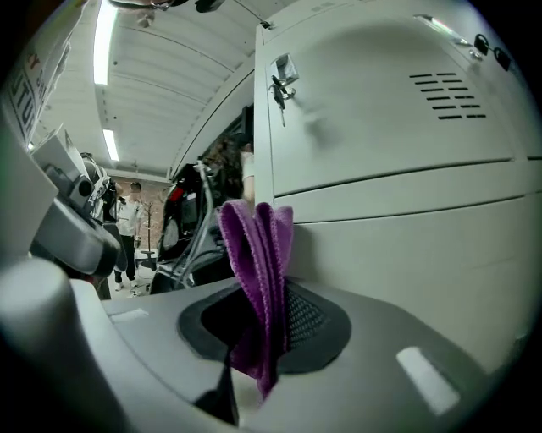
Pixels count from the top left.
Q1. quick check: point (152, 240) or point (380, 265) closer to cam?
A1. point (380, 265)

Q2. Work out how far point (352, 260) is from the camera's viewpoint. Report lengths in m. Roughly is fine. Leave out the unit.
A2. 0.1

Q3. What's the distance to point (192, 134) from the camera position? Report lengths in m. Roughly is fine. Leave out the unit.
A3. 2.1

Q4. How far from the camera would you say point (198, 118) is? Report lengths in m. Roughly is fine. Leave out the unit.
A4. 1.8

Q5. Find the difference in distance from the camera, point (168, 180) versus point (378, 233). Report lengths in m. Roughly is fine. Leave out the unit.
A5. 3.4

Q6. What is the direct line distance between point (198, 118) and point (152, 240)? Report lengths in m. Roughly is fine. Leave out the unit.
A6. 3.6

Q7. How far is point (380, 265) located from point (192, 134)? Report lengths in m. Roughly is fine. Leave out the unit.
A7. 3.1

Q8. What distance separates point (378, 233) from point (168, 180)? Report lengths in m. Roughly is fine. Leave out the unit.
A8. 4.9

